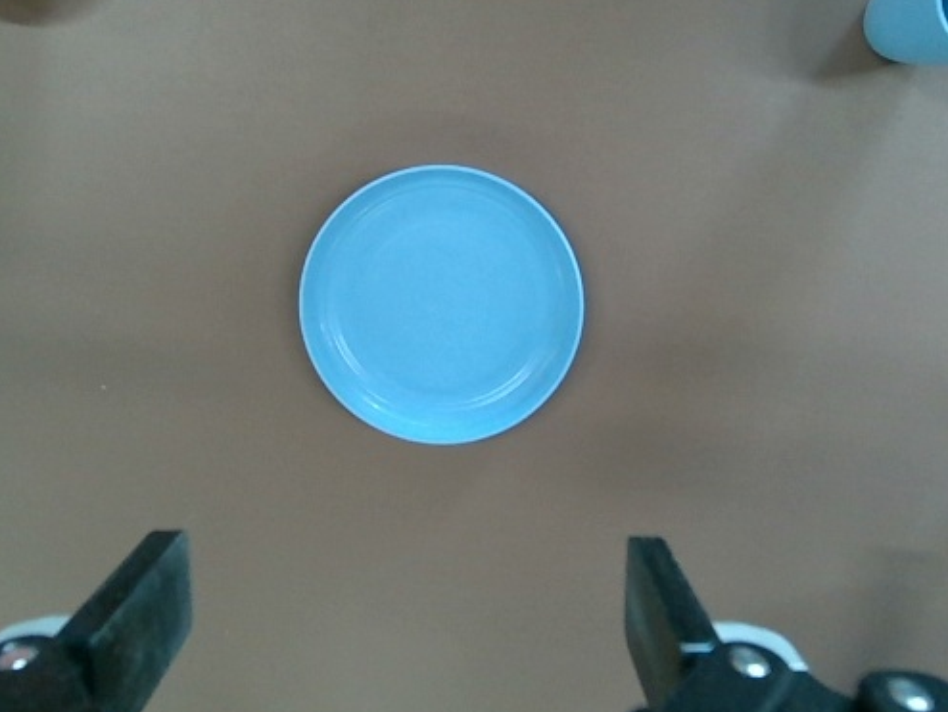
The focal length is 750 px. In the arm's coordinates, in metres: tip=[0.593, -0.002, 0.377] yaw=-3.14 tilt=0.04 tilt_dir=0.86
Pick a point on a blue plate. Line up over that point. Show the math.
Blue plate: pixel (440, 281)
Where the gripper would land: (457, 289)
Offset right in the picture ≈ -0.012 m
Offset up in the picture ≈ 0.007 m
Picture right, in the arm's axes = (cos(yaw), sin(yaw)) = (cos(-3.14), sin(-3.14)) = (-1.000, -0.002)
Picture up, in the arm's axes = (-sin(yaw), cos(yaw)) = (0.002, -1.000)
Move = offset right × picture right + offset up × picture up = -0.012 × (-1.000, -0.002) + 0.007 × (0.002, -1.000) = (0.012, -0.007) m
New position = tip + move = (0.593, -0.002) + (0.012, -0.007) = (0.605, -0.009) m
Distance to move = √(0.012² + (-0.007)²) = 0.014 m
Lined up before the move (within 0.02 m)? 0.014 < 0.02, so yes
